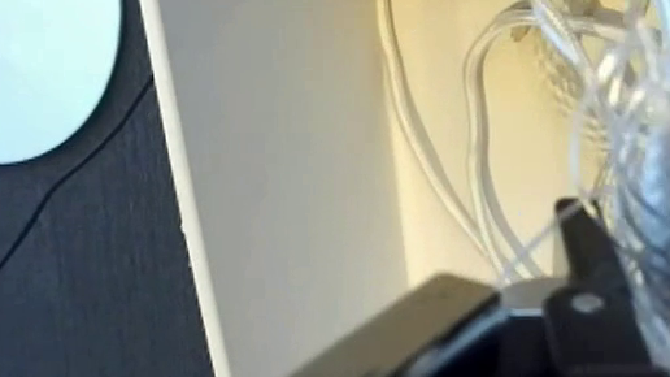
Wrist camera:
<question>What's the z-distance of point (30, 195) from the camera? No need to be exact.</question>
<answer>1.6 m.</answer>
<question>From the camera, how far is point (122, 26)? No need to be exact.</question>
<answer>1.4 m.</answer>
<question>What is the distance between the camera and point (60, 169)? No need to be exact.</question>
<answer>1.5 m.</answer>
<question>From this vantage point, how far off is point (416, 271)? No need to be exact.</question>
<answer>0.5 m.</answer>
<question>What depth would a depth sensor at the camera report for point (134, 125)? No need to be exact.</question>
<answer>1.5 m.</answer>
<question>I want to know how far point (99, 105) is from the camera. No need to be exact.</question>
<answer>1.5 m.</answer>
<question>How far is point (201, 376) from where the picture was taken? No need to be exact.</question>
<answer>1.6 m.</answer>
